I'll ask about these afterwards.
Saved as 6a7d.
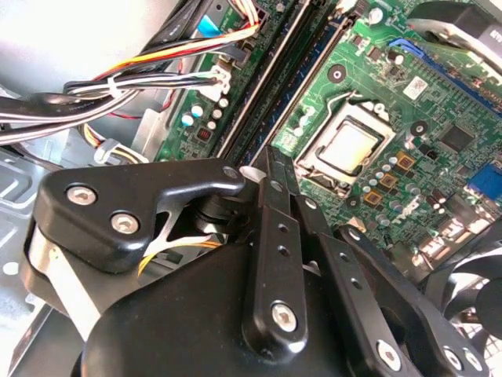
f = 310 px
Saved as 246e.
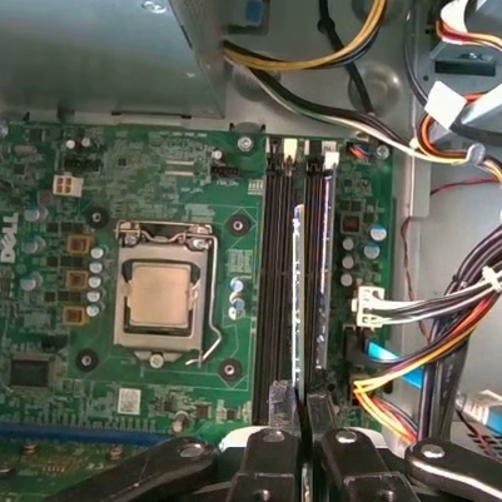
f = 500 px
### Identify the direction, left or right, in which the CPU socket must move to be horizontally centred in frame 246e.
Right

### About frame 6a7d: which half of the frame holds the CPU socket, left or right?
Right

